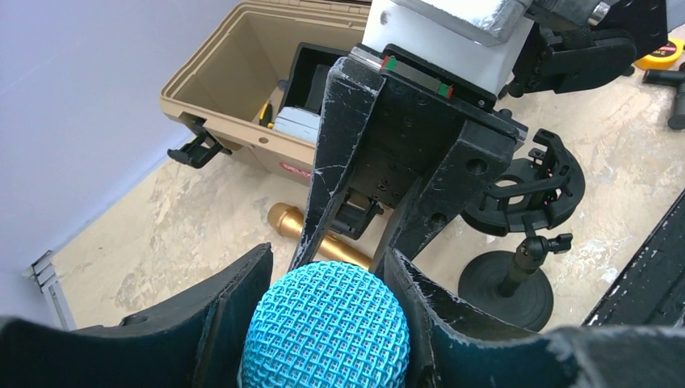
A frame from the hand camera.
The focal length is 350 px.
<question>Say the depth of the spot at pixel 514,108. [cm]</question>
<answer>56.0 centimetres from the camera.</answer>
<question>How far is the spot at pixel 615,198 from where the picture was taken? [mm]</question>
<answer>It's roughly 459 millimetres from the lens.</answer>
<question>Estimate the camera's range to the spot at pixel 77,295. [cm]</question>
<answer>I'd say 59.3 centimetres.</answer>
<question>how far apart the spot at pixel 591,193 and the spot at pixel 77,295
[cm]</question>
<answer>Around 82.8 centimetres.</answer>
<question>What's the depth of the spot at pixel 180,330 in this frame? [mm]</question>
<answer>Close to 64 millimetres.</answer>
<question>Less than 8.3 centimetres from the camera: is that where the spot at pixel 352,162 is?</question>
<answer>no</answer>
